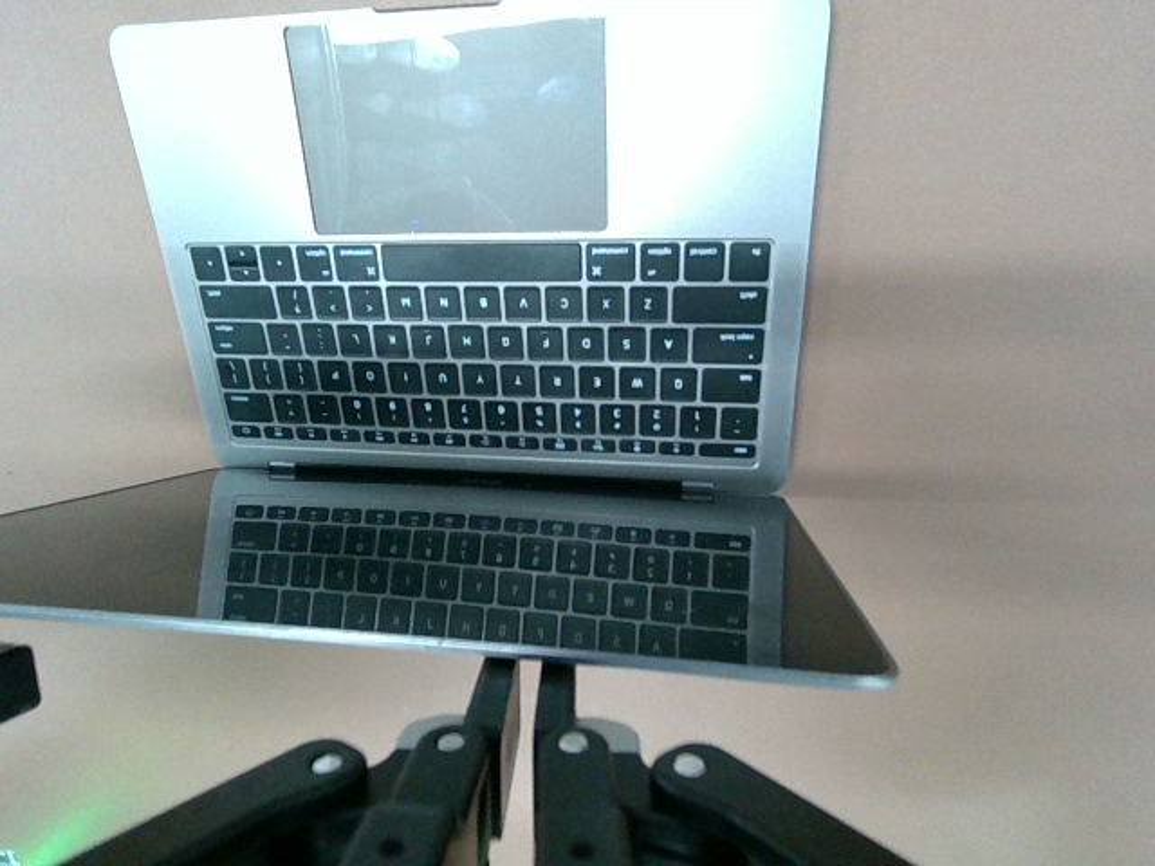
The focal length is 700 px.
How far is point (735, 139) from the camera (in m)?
0.278
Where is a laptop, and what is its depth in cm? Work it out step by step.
Position in the image: (488, 248)
Edges: (173, 299), (800, 335)
Size in the image = √((800 − 173)² + (335 − 299)²) = 628 px
Real size ≈ 30.2 cm
Depth = focal length × real size ÷ size in the image = 700 × 30.2 ÷ 628 = 33.7 cm
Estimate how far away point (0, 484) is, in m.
0.416
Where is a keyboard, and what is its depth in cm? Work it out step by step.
Position in the image: (596, 350)
Edges: (213, 352), (764, 352)
Size in the image = 764 − 213 = 551 px
Real size ≈ 27.0 cm
Depth = focal length × real size ÷ size in the image = 700 × 27.0 ÷ 551 = 34.3 cm
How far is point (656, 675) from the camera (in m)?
0.397
